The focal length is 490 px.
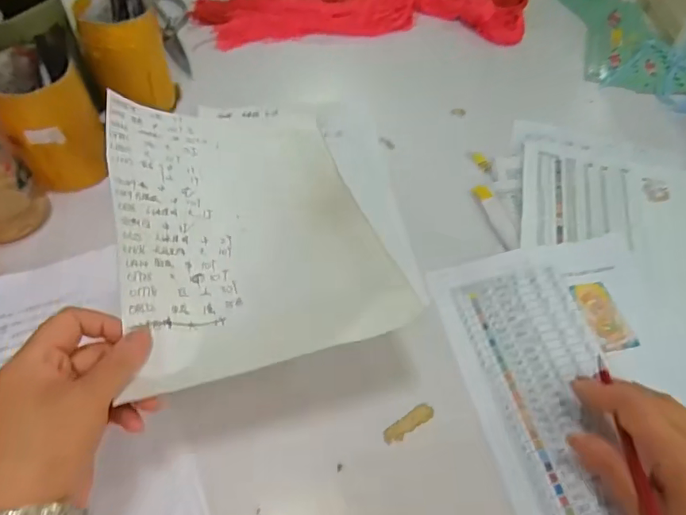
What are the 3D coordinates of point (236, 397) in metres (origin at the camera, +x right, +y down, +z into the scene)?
(-0.086, 0.112, 0.395)

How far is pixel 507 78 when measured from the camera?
66.8 centimetres

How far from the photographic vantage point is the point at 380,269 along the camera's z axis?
1.273 ft

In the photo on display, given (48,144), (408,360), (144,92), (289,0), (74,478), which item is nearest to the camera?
(74,478)

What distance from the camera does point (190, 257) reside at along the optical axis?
1.309ft

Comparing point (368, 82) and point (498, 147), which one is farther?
point (368, 82)

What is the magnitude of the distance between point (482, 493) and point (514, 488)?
0.025 metres

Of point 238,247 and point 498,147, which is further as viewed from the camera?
point 498,147

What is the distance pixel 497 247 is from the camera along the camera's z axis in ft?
1.628

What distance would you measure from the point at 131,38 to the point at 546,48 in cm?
55.4

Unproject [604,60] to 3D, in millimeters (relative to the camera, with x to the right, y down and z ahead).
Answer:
(372, -281, 700)

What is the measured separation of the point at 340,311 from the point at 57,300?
26.0 cm

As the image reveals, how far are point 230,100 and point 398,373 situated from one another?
0.413 meters

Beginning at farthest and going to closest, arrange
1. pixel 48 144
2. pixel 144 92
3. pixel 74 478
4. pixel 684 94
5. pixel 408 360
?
pixel 684 94 > pixel 144 92 > pixel 48 144 > pixel 408 360 > pixel 74 478

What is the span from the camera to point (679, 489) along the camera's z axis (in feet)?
1.008

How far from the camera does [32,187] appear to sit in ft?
1.599

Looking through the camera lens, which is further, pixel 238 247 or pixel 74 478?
pixel 238 247

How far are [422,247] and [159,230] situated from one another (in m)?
0.251

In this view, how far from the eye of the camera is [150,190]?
1.374ft

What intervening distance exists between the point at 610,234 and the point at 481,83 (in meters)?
0.271

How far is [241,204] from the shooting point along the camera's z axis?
445 millimetres

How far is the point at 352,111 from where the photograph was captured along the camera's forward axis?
62.9 cm

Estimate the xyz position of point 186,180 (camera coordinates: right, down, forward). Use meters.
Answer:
(-0.141, -0.069, 0.443)
